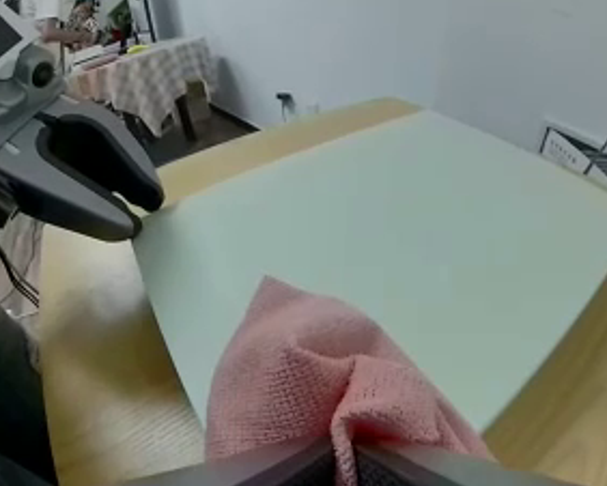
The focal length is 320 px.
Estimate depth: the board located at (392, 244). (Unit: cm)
18.7
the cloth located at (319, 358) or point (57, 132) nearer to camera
cloth located at (319, 358)
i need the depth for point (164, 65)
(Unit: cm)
183.9
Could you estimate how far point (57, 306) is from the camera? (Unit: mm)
256
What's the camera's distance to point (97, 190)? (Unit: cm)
19.5
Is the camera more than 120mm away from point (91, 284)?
Yep.
